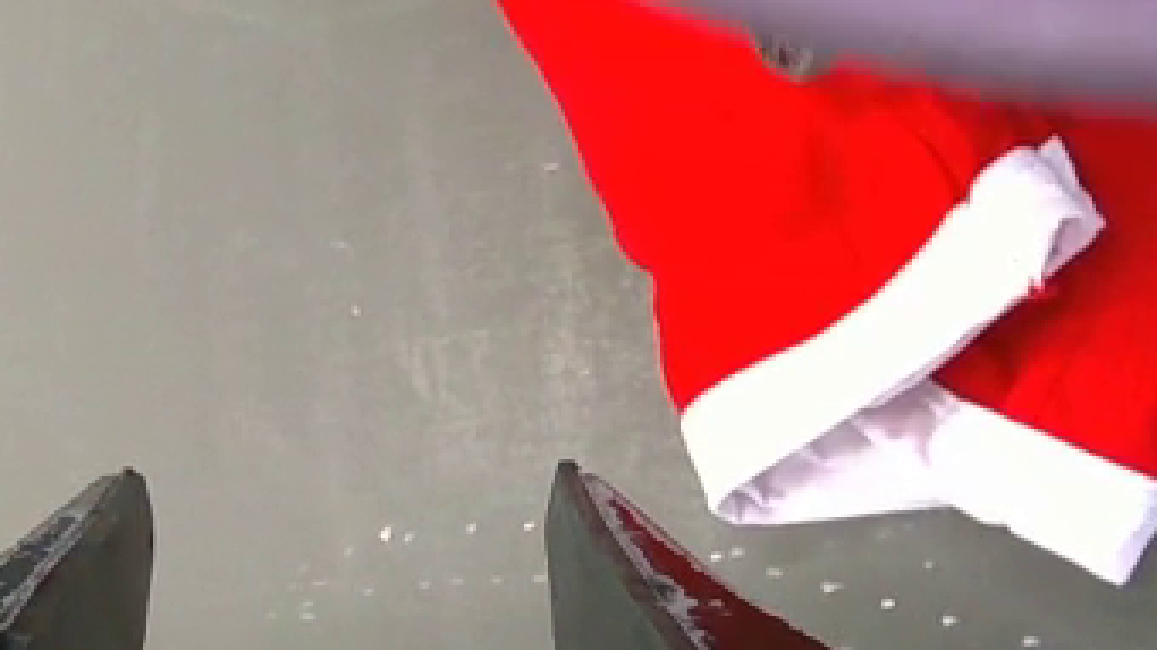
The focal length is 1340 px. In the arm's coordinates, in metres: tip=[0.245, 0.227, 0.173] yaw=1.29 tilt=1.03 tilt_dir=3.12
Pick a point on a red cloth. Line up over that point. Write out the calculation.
Red cloth: at (883, 318)
Spot straight below the gripper: (639, 493)
Offset right in the picture ≈ 0.054 m
Offset up in the picture ≈ 0.034 m
Picture right, in the arm's axes = (cos(yaw), sin(yaw)) = (cos(1.29), sin(1.29)) = (0.277, 0.961)
Picture up, in the arm's axes = (-sin(yaw), cos(yaw)) = (-0.961, 0.277)
Move = offset right × picture right + offset up × picture up = 0.054 × (0.277, 0.961) + 0.034 × (-0.961, 0.277) = (-0.018, 0.061) m
New position = tip + move = (0.245, 0.227) + (-0.018, 0.061) = (0.227, 0.288) m
Distance to move = √((-0.018)² + 0.061²) = 0.064 m
Already lined up (within 0.02 m)? 0.064 ≥ 0.02, so no
